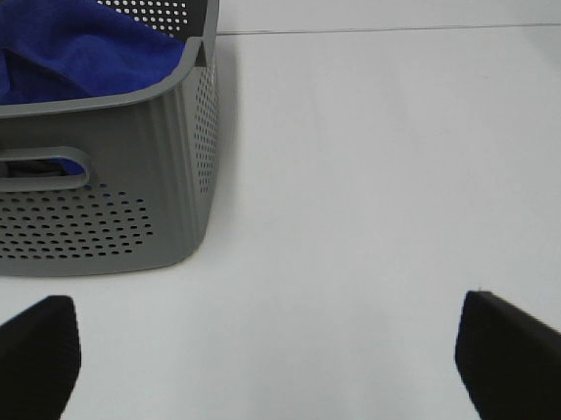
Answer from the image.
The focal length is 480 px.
Measured against the grey perforated basket at 131,214 and the blue plush towel at 53,45, the gripper tips sit closer to the grey perforated basket.
